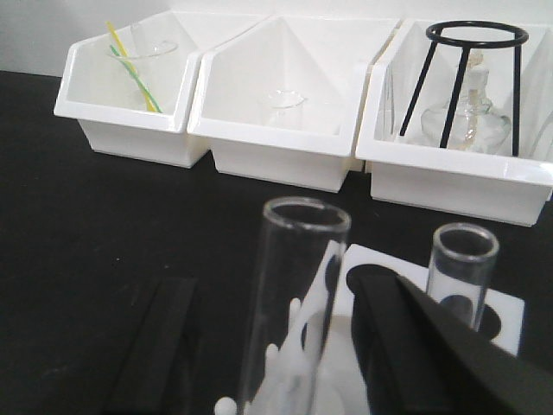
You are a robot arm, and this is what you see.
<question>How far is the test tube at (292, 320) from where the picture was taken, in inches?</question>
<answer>around 4.4 in</answer>
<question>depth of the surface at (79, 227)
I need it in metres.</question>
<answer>around 0.369 m</answer>
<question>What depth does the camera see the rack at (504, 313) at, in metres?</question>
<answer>around 0.157 m</answer>
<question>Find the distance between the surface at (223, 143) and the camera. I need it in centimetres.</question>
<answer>around 40.6 cm</answer>
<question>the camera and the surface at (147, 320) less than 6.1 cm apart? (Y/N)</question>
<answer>N</answer>
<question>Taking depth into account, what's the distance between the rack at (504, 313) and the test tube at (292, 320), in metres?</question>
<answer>around 0.091 m</answer>
